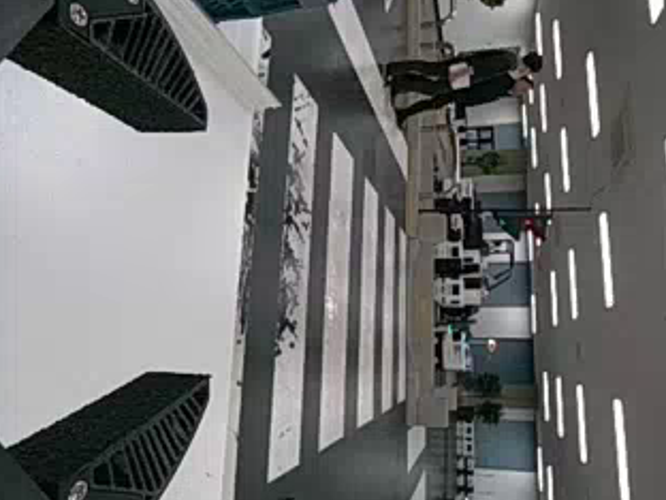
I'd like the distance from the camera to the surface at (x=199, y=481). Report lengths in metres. 0.53 metres.
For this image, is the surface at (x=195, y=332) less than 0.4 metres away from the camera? No.
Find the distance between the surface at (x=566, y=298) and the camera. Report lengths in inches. 339 inches.
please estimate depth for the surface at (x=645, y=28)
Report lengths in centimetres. 437 centimetres.
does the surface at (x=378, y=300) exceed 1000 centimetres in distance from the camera No.
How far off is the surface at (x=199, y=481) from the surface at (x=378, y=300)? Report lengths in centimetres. 433 centimetres.
